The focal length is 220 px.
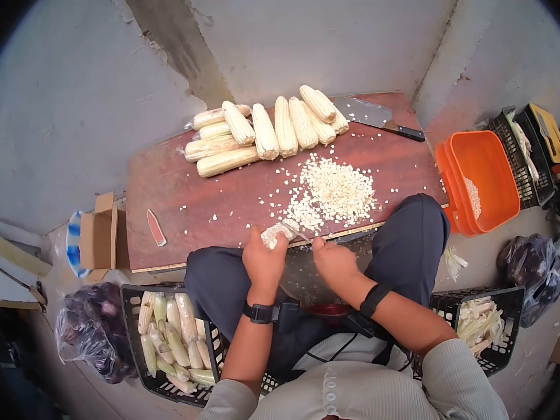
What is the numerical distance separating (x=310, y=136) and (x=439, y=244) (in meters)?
0.402

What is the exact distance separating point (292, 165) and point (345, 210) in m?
0.175

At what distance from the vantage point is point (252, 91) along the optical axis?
530 mm

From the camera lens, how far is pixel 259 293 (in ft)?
1.183

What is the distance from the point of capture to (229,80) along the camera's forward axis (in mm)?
472

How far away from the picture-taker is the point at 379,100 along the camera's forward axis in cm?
55.3

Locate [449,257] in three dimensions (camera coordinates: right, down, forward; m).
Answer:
(0.720, 0.204, 0.687)

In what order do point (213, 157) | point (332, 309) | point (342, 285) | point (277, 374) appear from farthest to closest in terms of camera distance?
point (332, 309) → point (213, 157) → point (277, 374) → point (342, 285)

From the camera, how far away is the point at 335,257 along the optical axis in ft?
1.285

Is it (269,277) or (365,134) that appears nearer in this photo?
(269,277)

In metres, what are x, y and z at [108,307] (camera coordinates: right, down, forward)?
(-0.754, 0.421, 0.636)

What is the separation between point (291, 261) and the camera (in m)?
0.777

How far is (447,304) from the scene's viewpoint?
1.664ft

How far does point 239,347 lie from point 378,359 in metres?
0.257

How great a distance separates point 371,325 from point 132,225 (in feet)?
2.273

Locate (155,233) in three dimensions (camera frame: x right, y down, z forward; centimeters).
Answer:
(-35.6, 6.7, 53.6)

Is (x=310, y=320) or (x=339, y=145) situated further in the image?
(x=339, y=145)

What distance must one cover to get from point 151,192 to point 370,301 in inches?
25.14

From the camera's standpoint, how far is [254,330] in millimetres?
333

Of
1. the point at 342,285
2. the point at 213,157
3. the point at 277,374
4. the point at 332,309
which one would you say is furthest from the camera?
the point at 332,309

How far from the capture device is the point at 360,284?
343 millimetres

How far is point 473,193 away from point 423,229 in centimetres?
55.1

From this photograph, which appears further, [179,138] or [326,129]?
[179,138]
